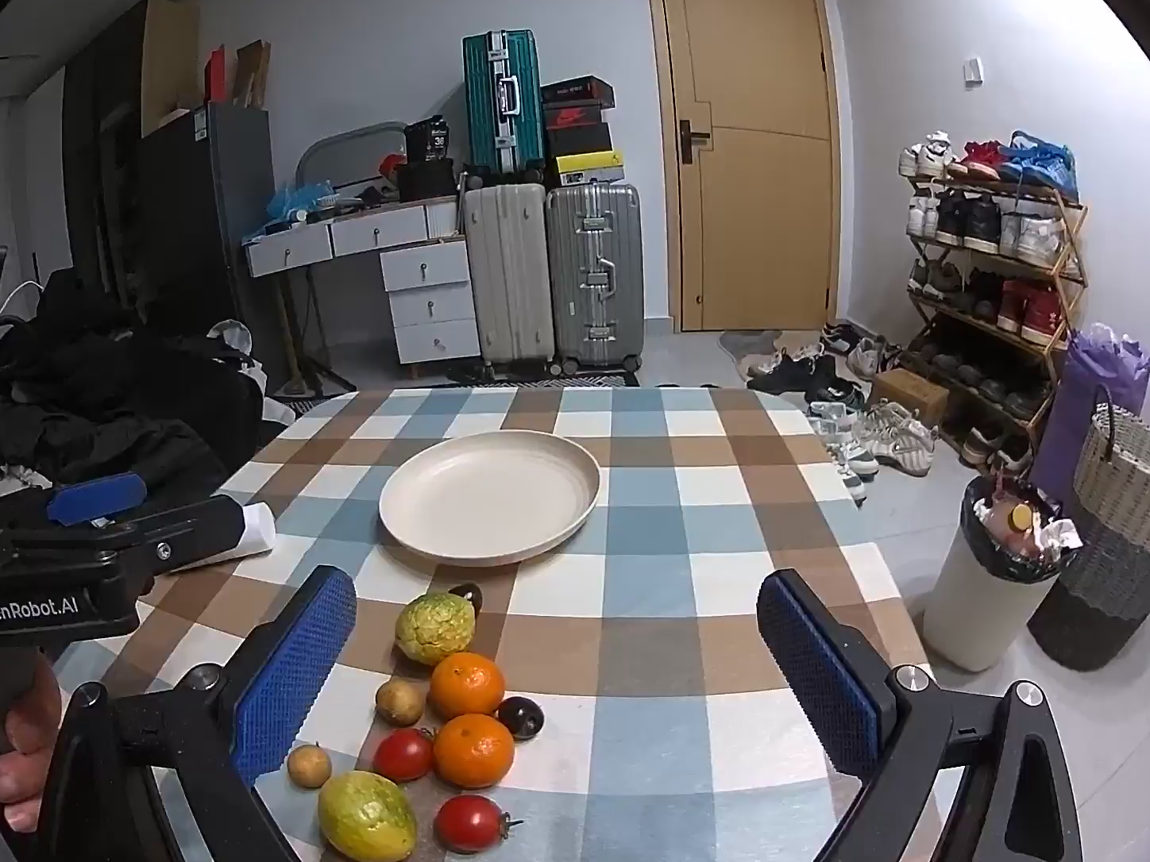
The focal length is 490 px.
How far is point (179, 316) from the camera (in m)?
1.832
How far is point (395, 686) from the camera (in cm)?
25.3
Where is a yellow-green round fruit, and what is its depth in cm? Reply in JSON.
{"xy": [368, 823], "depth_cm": 16.1}
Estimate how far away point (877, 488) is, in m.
1.153
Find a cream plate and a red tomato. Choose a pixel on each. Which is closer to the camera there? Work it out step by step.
Cream plate: pixel (495, 498), depth ≈ 46.3 cm
Red tomato: pixel (403, 756), depth ≈ 21.3 cm
Comparison: 21.3 < 46.3
Answer: red tomato
